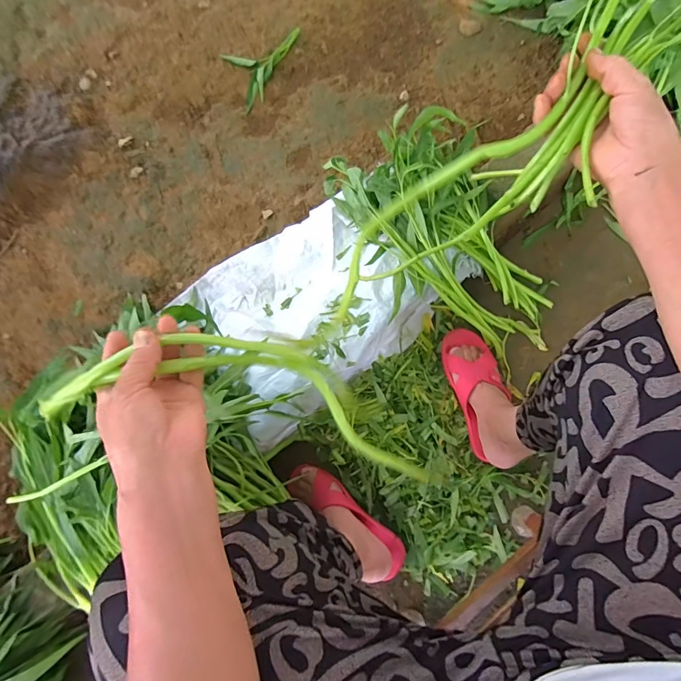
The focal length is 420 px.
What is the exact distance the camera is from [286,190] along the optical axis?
0.90 m

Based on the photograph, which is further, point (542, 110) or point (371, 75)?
point (371, 75)

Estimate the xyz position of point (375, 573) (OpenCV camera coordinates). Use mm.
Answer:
(54, 345, 624)

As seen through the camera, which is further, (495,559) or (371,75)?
(371,75)

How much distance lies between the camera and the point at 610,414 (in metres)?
0.34

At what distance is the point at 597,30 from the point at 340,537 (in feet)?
2.10

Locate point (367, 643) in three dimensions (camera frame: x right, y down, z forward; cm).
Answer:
(2.3, 24.7, 34.6)

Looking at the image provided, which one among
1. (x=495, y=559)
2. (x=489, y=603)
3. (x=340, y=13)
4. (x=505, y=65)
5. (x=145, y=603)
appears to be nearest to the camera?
(x=145, y=603)

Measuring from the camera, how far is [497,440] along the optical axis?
0.66m

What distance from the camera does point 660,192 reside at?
0.999 feet

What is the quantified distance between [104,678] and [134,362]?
224 mm

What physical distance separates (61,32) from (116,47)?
0.15 m

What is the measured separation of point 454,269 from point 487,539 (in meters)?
0.47

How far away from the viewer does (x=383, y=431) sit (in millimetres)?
741

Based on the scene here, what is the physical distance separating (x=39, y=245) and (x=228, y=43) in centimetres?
61.7

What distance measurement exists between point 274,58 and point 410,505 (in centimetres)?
100.0

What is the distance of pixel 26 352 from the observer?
85.5cm

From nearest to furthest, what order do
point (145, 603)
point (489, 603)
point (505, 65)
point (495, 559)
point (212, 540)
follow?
point (145, 603)
point (212, 540)
point (489, 603)
point (495, 559)
point (505, 65)

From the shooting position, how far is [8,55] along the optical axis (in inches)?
41.88

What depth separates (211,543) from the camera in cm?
30.2

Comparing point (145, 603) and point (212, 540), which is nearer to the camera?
point (145, 603)

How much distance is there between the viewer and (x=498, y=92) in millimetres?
885

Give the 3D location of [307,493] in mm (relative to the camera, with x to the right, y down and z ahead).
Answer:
(-55, 269, 750)
